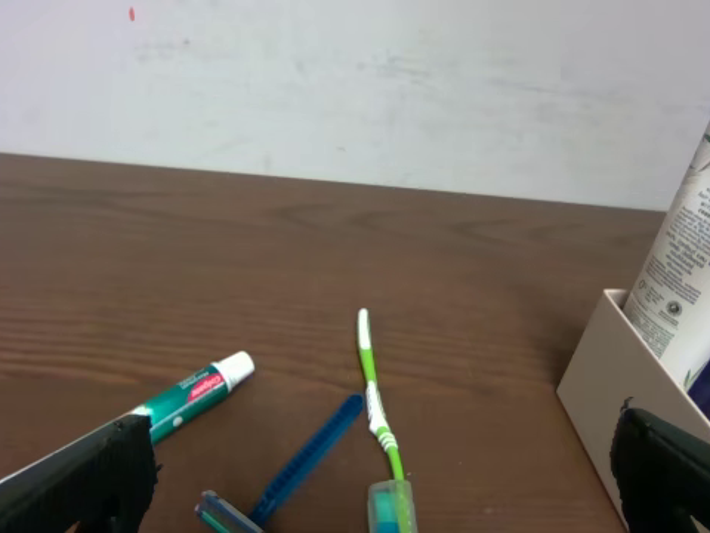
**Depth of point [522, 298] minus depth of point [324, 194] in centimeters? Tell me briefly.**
Estimated -14.1 centimetres.

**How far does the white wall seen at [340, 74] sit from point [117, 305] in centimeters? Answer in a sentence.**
I'd say 34.3 centimetres.

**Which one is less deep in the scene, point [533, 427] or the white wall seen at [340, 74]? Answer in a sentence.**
Point [533, 427] is closer to the camera.

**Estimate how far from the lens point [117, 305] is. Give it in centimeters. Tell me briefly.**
37.8 centimetres, roughly.

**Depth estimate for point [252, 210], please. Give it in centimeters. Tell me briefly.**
53.1 centimetres.

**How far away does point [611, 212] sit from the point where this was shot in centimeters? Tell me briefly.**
Looks like 62.7 centimetres.

